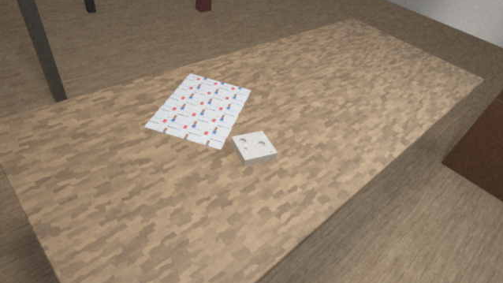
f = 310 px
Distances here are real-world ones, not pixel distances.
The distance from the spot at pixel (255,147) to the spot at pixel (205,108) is 22.1 centimetres.
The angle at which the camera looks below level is 42 deg.
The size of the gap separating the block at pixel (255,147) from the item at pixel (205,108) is 1.6 centimetres.
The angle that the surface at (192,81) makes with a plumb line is 90 deg.
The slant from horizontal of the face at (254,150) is 1 deg.
